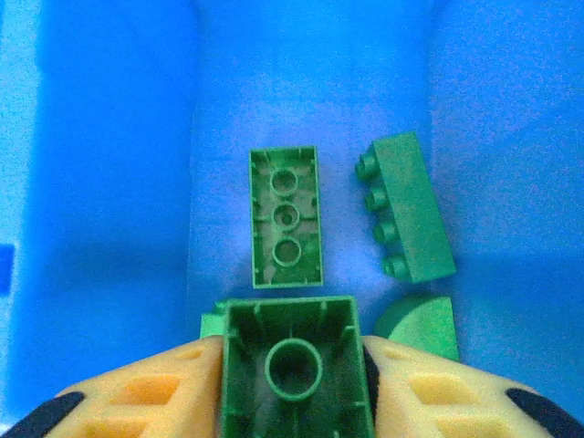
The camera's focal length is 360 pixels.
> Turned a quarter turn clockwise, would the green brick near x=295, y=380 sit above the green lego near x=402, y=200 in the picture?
yes
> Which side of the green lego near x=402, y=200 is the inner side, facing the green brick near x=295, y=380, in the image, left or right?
left
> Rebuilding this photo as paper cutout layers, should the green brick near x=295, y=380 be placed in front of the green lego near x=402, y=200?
yes
